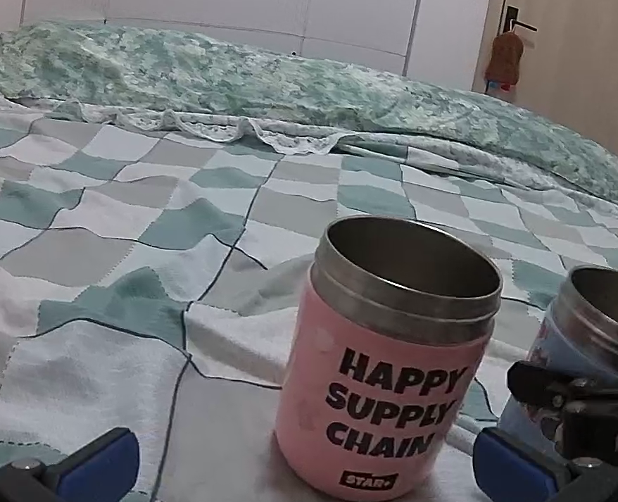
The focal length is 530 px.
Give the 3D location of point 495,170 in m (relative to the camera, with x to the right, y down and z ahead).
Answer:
(0.364, -0.164, 0.980)

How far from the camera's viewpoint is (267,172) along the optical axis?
2.493ft

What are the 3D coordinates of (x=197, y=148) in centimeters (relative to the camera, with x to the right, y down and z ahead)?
(-17.7, -16.6, 81.9)

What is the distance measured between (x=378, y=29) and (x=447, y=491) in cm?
209.0

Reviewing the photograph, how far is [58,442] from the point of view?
7.85 inches

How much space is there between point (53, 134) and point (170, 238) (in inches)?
16.80

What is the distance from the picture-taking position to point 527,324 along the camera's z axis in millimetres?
424

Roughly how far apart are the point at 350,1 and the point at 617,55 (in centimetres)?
126.2

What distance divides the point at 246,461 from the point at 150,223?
13.01 inches

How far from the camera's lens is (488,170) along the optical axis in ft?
3.198

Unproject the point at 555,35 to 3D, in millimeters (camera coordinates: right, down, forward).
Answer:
(1079, -979, 2017)

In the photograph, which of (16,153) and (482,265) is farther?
(16,153)

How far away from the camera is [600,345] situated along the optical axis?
0.190 metres

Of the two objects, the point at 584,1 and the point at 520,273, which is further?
the point at 584,1

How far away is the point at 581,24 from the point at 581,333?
2.367 m

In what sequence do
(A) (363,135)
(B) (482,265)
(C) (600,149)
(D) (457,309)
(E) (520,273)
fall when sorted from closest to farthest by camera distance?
(D) (457,309) < (B) (482,265) < (E) (520,273) < (A) (363,135) < (C) (600,149)

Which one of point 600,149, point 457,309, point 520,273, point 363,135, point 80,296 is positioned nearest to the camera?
point 457,309

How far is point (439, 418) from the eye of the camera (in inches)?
7.87

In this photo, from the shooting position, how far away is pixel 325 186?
2.360ft

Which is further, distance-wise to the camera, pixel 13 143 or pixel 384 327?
pixel 13 143

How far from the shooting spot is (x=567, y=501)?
0.075 meters

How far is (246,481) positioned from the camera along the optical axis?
212 millimetres

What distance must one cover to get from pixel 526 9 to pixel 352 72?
4.614 ft
